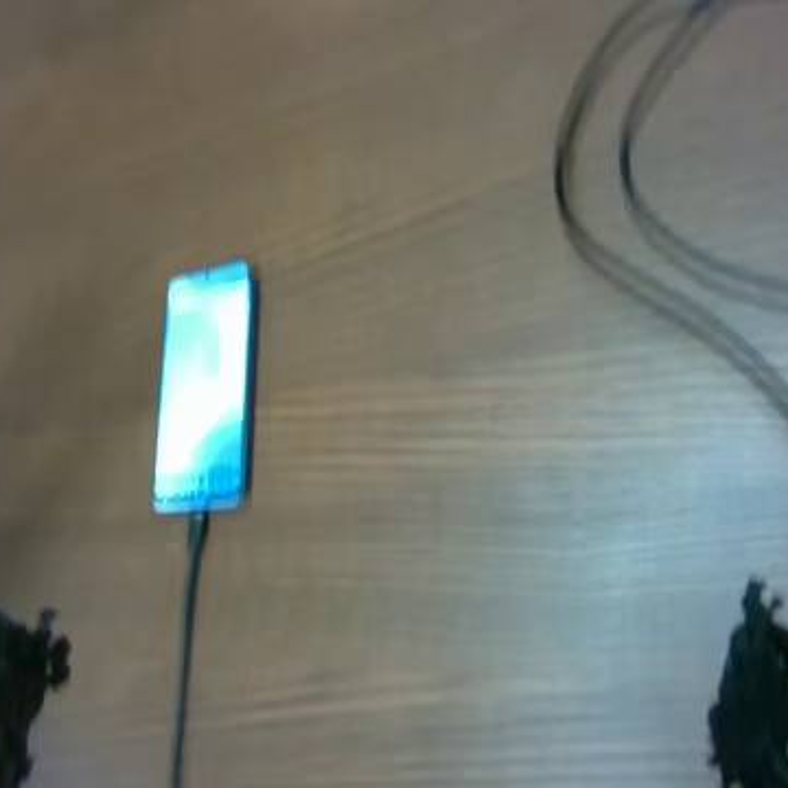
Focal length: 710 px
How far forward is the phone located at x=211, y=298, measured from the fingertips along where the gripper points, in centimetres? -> The gripper's remaining advance to be level with the phone located at x=211, y=298 is 40.4 cm.
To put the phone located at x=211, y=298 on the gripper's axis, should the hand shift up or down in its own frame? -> For pointing at the phone located at x=211, y=298, the required vertical shift in gripper coordinates is down.
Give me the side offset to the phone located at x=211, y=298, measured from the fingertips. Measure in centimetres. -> The TCP must translate sideways to align with the phone located at x=211, y=298, by 12.6 cm left.
